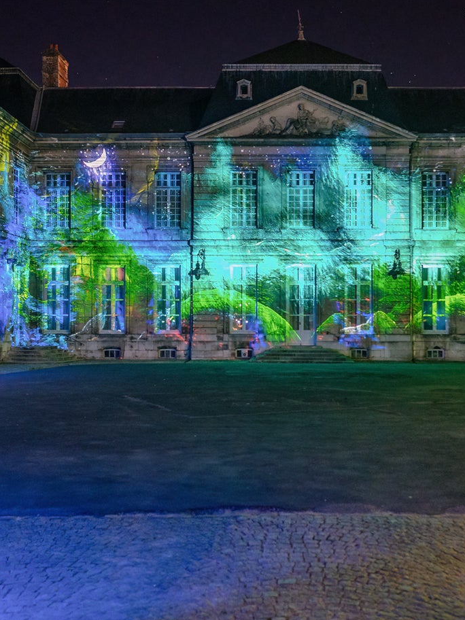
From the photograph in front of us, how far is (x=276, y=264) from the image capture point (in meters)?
32.2

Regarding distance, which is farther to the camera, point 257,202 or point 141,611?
point 257,202

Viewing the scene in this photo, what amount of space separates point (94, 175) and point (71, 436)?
23210mm

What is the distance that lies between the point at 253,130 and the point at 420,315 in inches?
400

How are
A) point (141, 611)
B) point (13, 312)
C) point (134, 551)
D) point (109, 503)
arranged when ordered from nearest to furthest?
point (141, 611) < point (134, 551) < point (109, 503) < point (13, 312)

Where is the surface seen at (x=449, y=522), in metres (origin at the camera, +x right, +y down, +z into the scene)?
(1.69, 1.64, 6.26)

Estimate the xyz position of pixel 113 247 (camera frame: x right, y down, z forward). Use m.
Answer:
(-4.80, -2.60, 32.97)

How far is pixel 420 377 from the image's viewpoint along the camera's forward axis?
21.8 m

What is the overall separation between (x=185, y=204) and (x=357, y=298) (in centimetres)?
804

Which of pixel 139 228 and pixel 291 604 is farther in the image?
pixel 139 228

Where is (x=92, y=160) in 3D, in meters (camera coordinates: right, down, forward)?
(-5.77, -6.25, 33.13)

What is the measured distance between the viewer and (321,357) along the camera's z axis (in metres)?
30.2

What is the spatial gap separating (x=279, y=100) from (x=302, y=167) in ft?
9.37

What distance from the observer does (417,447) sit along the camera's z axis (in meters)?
9.99

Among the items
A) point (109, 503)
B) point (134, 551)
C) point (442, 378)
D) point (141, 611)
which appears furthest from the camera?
point (442, 378)

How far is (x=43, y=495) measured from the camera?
770cm

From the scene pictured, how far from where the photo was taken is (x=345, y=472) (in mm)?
8401

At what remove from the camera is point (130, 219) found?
33.1 metres

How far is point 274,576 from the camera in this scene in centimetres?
515

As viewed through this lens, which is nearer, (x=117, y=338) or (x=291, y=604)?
(x=291, y=604)

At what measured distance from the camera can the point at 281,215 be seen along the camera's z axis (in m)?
32.3

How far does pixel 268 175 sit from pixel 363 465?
24.6 metres

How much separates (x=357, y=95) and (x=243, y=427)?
24255mm
